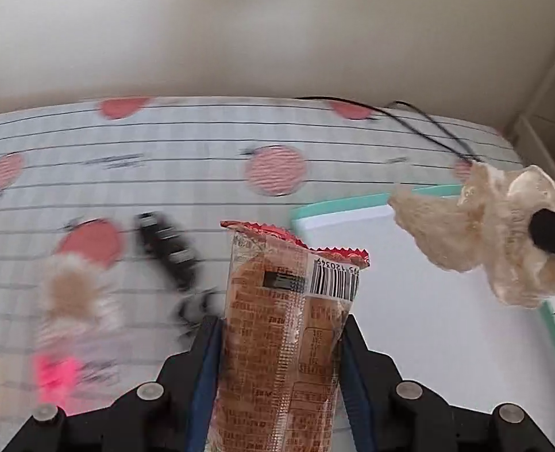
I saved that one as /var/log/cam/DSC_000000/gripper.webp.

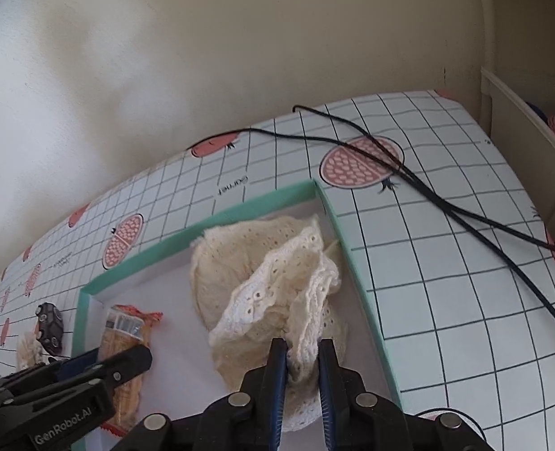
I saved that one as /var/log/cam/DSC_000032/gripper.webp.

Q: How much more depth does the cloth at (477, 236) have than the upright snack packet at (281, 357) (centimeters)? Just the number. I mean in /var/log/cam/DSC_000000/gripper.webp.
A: 4.5
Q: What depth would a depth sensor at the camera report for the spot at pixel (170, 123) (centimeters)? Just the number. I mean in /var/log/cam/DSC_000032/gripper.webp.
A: 37.8
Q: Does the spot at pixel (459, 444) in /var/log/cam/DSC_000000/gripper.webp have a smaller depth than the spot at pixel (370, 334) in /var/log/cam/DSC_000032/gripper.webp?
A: Yes
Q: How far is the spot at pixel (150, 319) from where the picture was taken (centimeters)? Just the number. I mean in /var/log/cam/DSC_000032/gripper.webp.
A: 17.7
